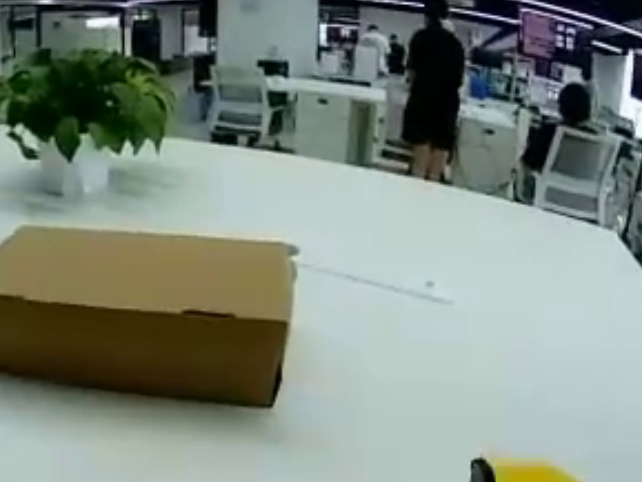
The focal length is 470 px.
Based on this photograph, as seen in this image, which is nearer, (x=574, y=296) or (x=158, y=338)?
(x=158, y=338)

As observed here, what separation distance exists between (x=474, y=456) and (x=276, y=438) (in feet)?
0.567

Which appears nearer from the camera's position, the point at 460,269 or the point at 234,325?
the point at 234,325

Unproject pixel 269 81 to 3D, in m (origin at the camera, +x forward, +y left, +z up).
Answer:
(3.589, 0.362, 1.279)

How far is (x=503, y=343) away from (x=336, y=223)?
1.241 feet

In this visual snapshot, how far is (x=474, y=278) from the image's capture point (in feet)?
2.223

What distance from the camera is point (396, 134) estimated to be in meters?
3.178

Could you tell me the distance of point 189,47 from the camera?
5580 mm

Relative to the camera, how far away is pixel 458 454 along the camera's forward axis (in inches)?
14.17

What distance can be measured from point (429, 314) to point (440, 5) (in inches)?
106.38

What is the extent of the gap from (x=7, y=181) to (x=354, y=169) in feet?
2.751

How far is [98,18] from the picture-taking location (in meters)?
5.183

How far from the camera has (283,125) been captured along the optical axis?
3.645m

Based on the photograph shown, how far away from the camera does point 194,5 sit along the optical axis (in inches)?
212.61

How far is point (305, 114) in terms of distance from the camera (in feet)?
10.944

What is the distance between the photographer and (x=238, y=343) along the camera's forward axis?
1.164 ft

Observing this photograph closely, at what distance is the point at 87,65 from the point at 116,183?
0.276 meters

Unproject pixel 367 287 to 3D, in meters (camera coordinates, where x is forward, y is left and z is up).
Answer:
(0.611, -0.062, -0.060)

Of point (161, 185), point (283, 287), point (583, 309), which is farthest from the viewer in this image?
point (161, 185)

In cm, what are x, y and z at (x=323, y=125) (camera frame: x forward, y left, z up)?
(333.1, -3.8, 83.0)

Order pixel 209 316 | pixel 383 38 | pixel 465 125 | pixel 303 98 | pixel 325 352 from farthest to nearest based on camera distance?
pixel 383 38 → pixel 303 98 → pixel 465 125 → pixel 325 352 → pixel 209 316

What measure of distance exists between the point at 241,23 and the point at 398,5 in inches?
86.11

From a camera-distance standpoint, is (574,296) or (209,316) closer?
(209,316)
